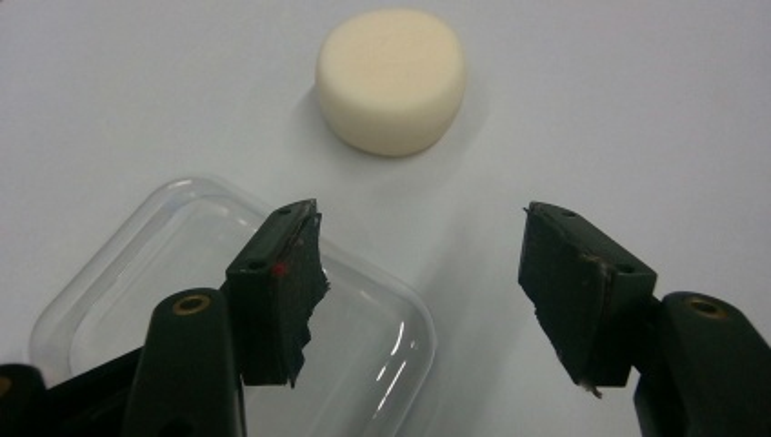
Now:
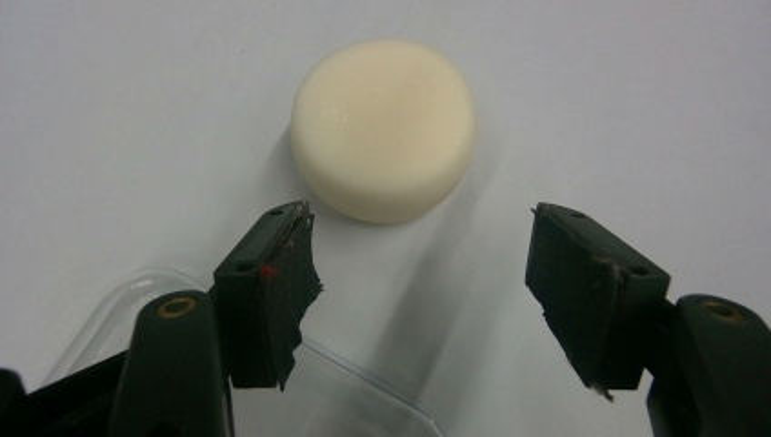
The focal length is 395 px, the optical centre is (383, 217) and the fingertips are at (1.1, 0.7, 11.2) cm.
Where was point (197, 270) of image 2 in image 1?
[234, 177]
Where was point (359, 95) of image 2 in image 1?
[372, 52]
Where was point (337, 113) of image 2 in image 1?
[354, 66]
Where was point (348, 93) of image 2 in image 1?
[364, 51]
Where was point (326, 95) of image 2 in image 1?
[346, 52]
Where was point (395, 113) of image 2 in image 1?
[401, 65]
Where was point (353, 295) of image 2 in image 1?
[361, 219]
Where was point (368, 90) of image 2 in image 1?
[380, 48]
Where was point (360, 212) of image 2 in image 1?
[369, 144]
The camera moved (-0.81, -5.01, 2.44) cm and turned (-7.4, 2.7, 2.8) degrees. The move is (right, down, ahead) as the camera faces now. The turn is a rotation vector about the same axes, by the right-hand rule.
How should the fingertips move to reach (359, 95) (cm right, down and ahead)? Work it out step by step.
Same point in image 1: (372, 52)
Lens distortion: small
Corrected for the turn = (372, 52) rotated by (7.4, -2.7, -2.8) degrees = (342, -11)
Shift in y = -11 − 95 = -106 px
Pixels from centre = -11 − 217 = -228 px
Depth = (focal length × move down − pixels from centre × move ahead) ÷ shift = (395 × (-5.01) − (-228) × 2.44) ÷ (-106) = (-1978.95 − (-556.32)) ÷ (-106) = -1422.63 ÷ (-106) = 13.4 cm
Right of the camera = (x − centre x) × depth ÷ focal length = (359 − 383) × 13.4 ÷ 395 = -0.8 cm
Down from the camera = (y − centre y) × depth ÷ focal length = (95 − 217) × 13.4 ÷ 395 = -4.1 cm
Offset = (right, down, depth) − fingertips = (-0.8, -4.1, 13.4) − (1.1, 0.7, 11.2) = (-1.9, -4.8, 2.2) cm
Between the fingers? no
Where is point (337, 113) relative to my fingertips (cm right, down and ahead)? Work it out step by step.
Same point in image 1: (354, 66)
Lens distortion: small
Corrected for the turn = (354, 66) rotated by (7.4, -2.7, -2.8) degrees = (324, 5)
Shift in y = 5 − 113 = -108 px
Pixels from centre = 5 − 217 = -212 px
Depth = (focal length × move down − pixels from centre × move ahead) ÷ shift = (395 × (-5.01) − (-212) × 2.44) ÷ (-108) = (-1978.95 − (-517.28)) ÷ (-108) = -1461.67 ÷ (-108) = 13.5 cm
Right of the camera = (x − centre x) × depth ÷ focal length = (337 − 383) × 13.5 ÷ 395 = -1.6 cm
Down from the camera = (y − centre y) × depth ÷ focal length = (113 − 217) × 13.5 ÷ 395 = -3.6 cm
Offset = (right, down, depth) − fingertips = (-1.6, -3.6, 13.5) − (1.1, 0.7, 11.2) = (-2.7, -4.3, 2.3) cm
Between the fingers? no
